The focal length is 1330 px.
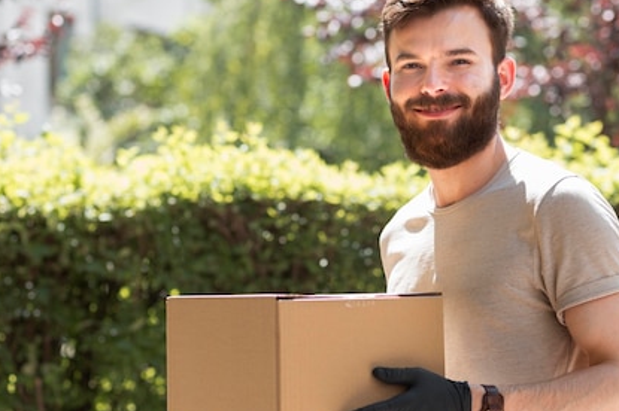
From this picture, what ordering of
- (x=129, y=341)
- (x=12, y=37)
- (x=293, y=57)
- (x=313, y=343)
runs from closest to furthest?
(x=313, y=343) → (x=129, y=341) → (x=12, y=37) → (x=293, y=57)

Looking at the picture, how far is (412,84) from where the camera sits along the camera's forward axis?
2.37 m

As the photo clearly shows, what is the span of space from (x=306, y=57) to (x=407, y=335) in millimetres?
16126

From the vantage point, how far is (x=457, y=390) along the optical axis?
2087mm

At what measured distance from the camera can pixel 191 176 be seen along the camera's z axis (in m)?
4.50

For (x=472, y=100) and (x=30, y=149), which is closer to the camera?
(x=472, y=100)

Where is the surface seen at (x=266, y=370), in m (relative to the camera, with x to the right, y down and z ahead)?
(-0.07, 0.26, 2.10)

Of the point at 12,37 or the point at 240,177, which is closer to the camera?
the point at 240,177

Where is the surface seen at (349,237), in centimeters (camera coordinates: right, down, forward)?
(14, 11, 455)

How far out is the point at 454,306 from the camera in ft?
7.79

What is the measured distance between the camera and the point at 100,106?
26052 millimetres

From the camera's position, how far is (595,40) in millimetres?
8069

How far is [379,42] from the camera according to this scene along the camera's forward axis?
795 centimetres

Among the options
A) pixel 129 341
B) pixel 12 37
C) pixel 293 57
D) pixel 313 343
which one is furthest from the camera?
pixel 293 57

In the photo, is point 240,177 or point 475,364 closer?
point 475,364

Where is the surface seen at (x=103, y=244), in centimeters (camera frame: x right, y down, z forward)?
(-69, 13, 444)

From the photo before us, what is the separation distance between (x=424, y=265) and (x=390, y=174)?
7.34ft

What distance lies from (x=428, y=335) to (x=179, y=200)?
2383 millimetres

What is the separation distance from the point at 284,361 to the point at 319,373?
6cm

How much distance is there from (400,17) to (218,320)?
0.63 metres

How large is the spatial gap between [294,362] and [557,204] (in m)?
0.52

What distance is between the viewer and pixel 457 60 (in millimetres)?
2341

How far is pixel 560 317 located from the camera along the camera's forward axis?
2247mm
